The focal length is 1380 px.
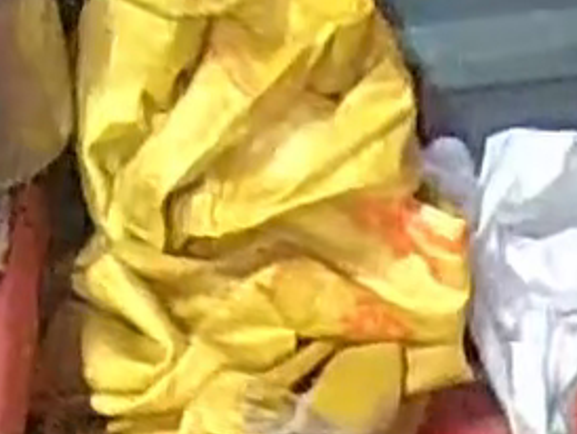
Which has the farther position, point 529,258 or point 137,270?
point 529,258

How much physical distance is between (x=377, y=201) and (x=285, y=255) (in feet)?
0.218

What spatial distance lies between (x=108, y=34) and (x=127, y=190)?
6.9 cm

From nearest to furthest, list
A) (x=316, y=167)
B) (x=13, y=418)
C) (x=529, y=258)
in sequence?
1. (x=13, y=418)
2. (x=316, y=167)
3. (x=529, y=258)

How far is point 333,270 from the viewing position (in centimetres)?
64.3

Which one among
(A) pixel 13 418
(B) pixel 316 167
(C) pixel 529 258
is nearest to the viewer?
(A) pixel 13 418

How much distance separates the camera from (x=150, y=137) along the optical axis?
627 mm

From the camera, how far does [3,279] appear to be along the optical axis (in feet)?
1.794

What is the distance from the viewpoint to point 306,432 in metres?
0.514

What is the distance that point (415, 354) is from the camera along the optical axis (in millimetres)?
651

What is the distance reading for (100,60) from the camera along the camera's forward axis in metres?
0.610

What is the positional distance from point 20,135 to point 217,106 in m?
0.087

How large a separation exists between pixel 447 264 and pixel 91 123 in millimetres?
174

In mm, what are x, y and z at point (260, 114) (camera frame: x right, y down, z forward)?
(-13, -45, 608)

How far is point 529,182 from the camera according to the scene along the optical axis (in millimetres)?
702

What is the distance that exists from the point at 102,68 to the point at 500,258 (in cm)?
22.8

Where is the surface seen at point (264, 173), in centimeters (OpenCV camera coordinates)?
(-1.1, -1.9, 61.3)

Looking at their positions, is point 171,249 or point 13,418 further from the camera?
point 171,249

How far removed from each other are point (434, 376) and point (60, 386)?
0.582 feet

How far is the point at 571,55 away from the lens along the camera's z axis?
0.705 metres

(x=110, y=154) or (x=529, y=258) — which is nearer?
(x=110, y=154)

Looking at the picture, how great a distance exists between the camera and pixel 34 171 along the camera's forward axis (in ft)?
1.945

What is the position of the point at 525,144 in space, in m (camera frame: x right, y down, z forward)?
(0.117, -0.036, 0.700)
